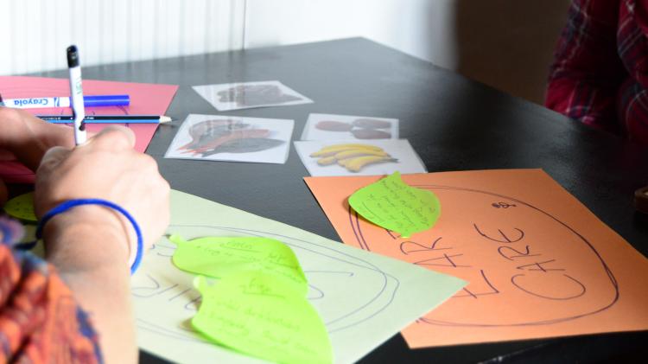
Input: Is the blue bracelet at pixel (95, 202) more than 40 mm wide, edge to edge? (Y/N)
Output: Y
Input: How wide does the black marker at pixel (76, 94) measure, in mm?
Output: Around 9 mm
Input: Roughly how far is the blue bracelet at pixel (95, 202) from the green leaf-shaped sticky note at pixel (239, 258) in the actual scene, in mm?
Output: Around 119 mm
